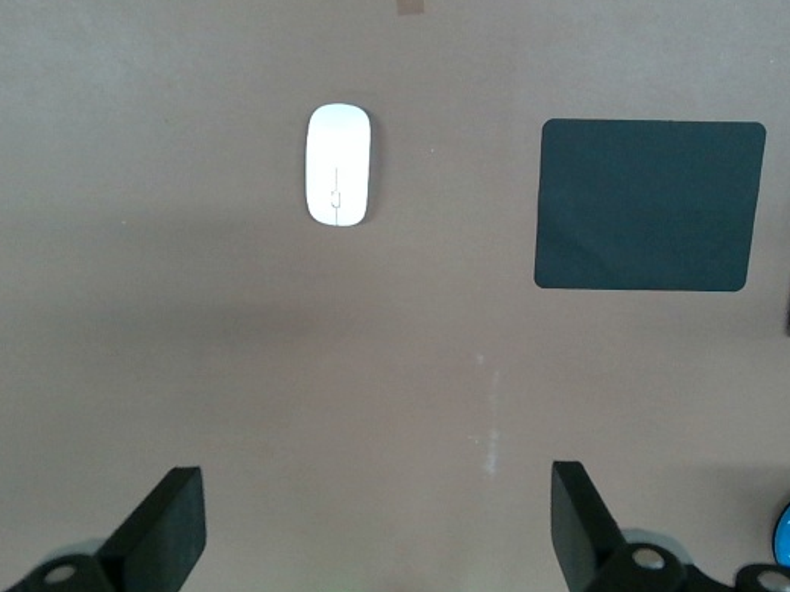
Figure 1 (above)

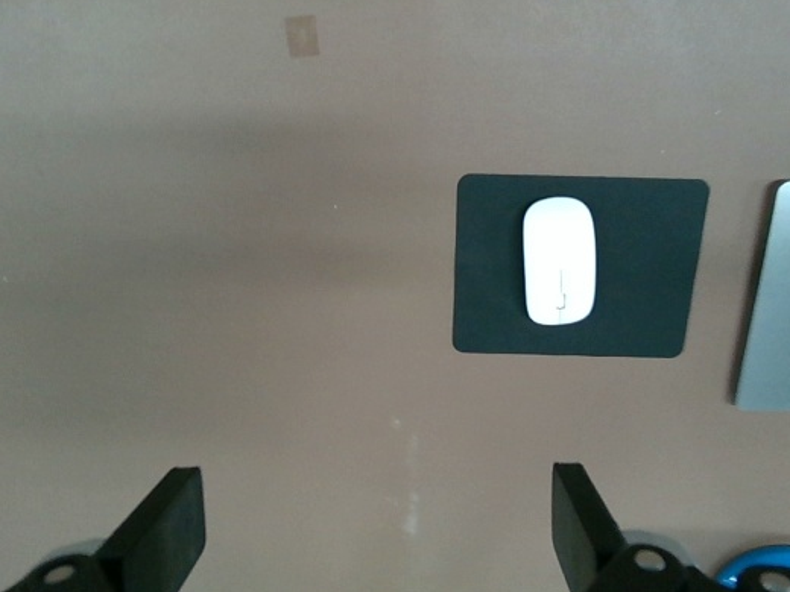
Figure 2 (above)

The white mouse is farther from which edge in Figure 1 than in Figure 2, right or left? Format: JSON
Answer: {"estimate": "right"}
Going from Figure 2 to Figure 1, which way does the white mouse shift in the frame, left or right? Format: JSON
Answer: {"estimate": "left"}
